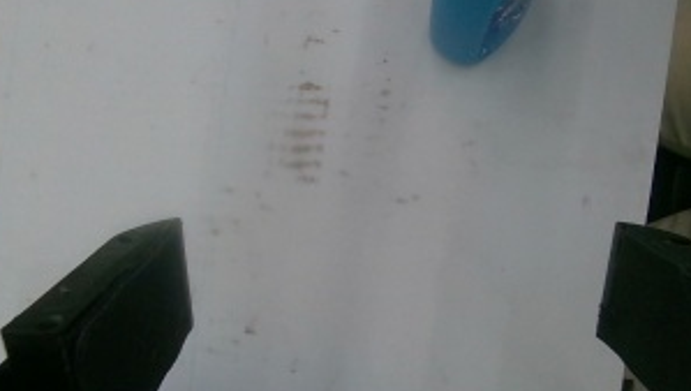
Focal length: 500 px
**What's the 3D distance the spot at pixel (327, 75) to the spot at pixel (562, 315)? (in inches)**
About 9.2 in apart.

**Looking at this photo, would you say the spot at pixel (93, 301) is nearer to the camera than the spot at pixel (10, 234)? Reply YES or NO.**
YES

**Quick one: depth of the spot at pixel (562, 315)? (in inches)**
About 13.2 in from the camera.

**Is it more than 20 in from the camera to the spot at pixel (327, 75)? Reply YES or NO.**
NO

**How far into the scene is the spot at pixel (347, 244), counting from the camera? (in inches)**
The camera is 14.0 in from the spot at pixel (347, 244).

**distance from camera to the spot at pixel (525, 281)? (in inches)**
Depth: 13.4 in.

